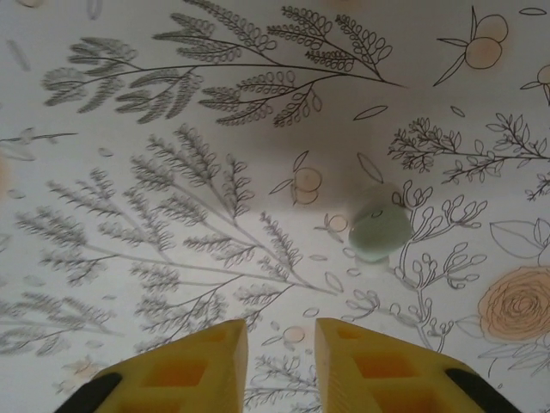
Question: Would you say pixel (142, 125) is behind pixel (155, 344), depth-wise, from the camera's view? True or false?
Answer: False

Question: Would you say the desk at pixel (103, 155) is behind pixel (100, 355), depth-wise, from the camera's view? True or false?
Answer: False

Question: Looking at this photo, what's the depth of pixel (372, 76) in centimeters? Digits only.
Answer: 10.4

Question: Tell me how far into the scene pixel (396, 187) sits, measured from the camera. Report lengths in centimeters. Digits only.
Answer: 11.8

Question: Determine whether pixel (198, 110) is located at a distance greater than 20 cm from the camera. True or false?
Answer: False

